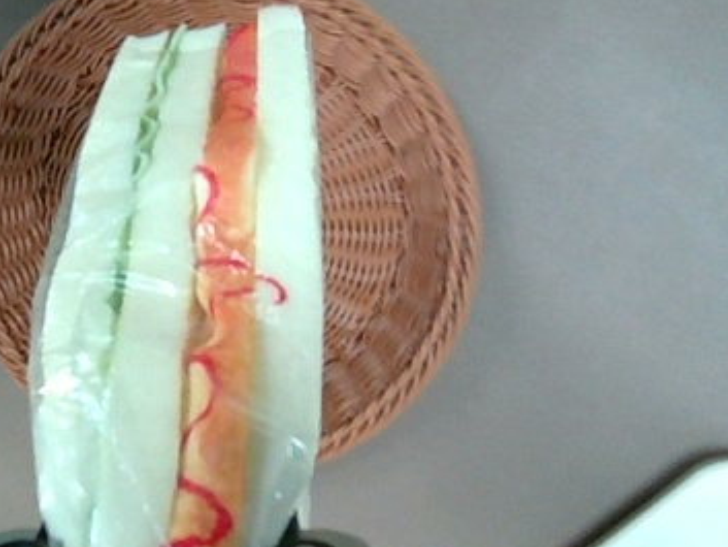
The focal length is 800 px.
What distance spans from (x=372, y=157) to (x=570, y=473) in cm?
23.2

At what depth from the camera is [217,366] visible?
11.9cm

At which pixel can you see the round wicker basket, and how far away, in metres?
[419,172], 0.447 metres

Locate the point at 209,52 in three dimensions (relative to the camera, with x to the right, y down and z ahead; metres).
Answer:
(-0.032, -0.045, 0.158)

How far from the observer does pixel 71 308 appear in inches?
4.76

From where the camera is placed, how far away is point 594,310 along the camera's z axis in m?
0.490

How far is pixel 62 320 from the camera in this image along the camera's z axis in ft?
0.396

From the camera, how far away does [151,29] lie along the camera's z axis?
43.9cm

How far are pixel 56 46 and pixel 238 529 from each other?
0.373m

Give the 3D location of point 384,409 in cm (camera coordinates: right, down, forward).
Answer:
(1.0, 7.7, 46.5)

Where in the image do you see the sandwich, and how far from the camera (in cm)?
(184,341), 12.0 cm

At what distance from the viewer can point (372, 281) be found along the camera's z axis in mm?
484

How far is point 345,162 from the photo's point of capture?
1.525ft

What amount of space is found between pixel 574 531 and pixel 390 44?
0.325 m

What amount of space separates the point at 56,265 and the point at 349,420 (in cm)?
35.4

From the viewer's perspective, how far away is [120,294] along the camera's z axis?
121mm

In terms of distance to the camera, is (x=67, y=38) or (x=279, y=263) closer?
(x=279, y=263)

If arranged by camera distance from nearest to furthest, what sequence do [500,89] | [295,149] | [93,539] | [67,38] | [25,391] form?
[93,539] → [295,149] → [67,38] → [500,89] → [25,391]
